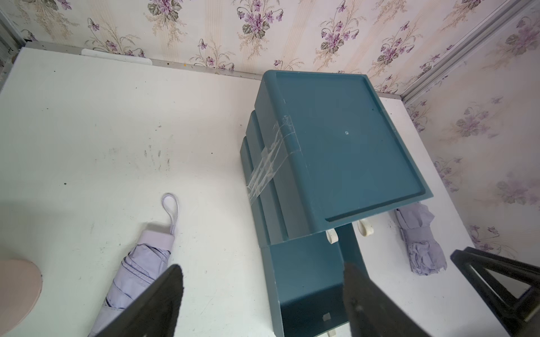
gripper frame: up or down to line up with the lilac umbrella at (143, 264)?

down

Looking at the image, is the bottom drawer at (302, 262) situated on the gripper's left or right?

right

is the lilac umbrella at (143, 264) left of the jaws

yes

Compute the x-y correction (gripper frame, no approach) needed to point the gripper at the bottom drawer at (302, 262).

right: 7.6 cm, then down: 25.8 cm

